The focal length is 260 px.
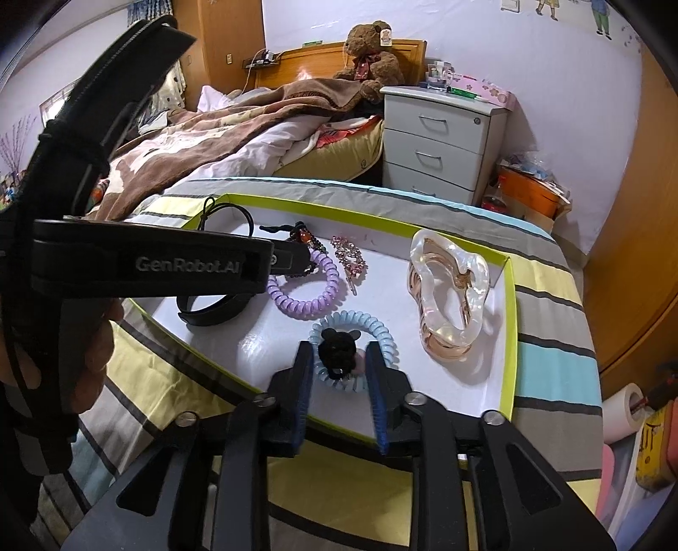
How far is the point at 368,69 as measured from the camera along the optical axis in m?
0.816

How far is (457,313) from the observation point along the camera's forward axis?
175 millimetres

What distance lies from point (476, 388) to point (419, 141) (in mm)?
894

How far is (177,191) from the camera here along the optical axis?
1.171 ft

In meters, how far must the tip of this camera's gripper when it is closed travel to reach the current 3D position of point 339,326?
0.040

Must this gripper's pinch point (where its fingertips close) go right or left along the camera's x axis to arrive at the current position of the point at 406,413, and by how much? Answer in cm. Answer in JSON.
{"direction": "right", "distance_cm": 2.0}

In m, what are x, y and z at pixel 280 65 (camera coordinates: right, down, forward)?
(-0.419, -1.618, 1.382)

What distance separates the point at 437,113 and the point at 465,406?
2.874 ft

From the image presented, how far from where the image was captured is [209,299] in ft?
0.627

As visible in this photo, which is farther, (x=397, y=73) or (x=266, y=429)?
(x=397, y=73)

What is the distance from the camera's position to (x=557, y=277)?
194 millimetres

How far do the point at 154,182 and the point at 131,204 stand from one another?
9.7cm

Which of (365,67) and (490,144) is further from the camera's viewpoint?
(365,67)

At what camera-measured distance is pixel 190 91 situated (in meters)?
1.647

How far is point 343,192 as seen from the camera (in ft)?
0.979

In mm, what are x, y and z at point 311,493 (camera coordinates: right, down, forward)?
(-13, 108, 103)

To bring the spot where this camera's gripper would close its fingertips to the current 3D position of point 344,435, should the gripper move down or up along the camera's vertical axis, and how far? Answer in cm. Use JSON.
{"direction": "down", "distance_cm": 4.6}

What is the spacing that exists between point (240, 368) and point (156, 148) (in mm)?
1106

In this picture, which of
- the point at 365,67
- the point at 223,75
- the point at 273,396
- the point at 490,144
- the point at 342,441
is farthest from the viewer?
the point at 223,75

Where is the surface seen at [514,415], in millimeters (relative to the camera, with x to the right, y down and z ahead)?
(111, 82, 120)

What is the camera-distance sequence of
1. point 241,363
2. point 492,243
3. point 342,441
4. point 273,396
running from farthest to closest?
point 492,243 > point 241,363 > point 342,441 > point 273,396

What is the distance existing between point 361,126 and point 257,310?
0.931m

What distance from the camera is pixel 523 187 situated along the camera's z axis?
2.604ft

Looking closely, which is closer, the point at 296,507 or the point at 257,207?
the point at 296,507

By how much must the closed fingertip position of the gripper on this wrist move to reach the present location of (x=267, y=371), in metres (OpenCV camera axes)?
(-0.044, 0.017, 0.023)

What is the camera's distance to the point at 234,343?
165 mm

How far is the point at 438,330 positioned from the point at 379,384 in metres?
0.062
